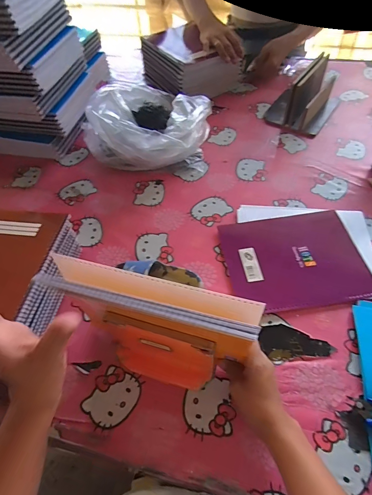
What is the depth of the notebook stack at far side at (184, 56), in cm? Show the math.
Edges: (142, 62), (240, 62)
True size ~ 30.1 cm
Size in the image = 240 - 142 = 98 px
Focal length ~ 300 px
Distance = focal length * true size / size in the image = 300 * 30.1 / 98 = 92.1 cm
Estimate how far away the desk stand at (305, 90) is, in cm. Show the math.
Edges: (329, 55), (268, 123)
True size ~ 24.5 cm
Size in the image = sqrt((329 - 268)**2 + (123 - 55)**2) = 91 px
Distance = focal length * true size / size in the image = 300 * 24.5 / 91 = 80.8 cm
